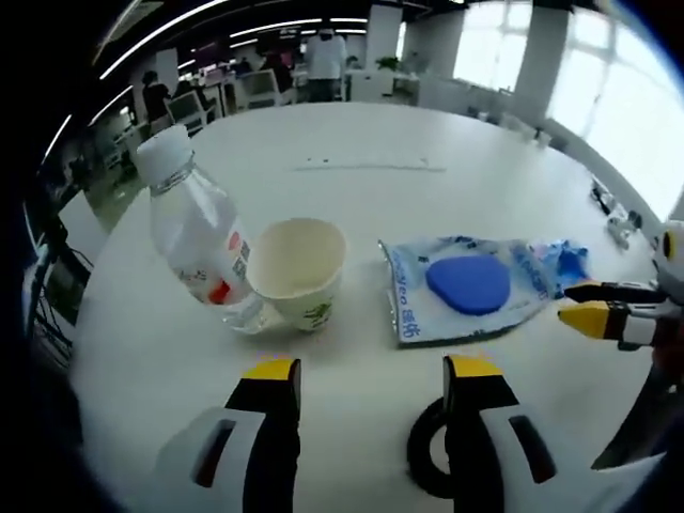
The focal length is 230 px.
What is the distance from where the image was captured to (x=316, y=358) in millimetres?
180

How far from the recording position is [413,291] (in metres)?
0.218

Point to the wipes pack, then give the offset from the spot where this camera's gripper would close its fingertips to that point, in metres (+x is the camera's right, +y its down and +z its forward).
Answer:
(470,291), offset (0.114, -0.022, 0.096)

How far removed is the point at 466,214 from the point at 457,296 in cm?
16.4

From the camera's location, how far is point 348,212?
299mm

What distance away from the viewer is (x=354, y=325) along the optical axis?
20.3 centimetres

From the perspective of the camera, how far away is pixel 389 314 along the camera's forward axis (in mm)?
211

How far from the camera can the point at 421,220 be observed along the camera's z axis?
30.0cm

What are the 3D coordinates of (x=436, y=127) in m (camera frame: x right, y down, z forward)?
(0.224, -0.428, 0.596)

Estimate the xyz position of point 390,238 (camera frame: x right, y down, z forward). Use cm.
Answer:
(3.1, -3.1, 27.3)

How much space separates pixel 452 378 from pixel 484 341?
144mm

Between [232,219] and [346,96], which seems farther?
[346,96]

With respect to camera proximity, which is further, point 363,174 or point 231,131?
point 231,131

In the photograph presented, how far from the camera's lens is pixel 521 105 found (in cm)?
138.9

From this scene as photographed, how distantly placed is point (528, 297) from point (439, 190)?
222mm

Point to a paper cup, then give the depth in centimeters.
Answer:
(299,269), 19.7 centimeters

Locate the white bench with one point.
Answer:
[353, 128]

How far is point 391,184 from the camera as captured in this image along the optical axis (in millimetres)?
350

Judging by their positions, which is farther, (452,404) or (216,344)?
(216,344)

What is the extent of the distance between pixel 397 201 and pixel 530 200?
32.5cm
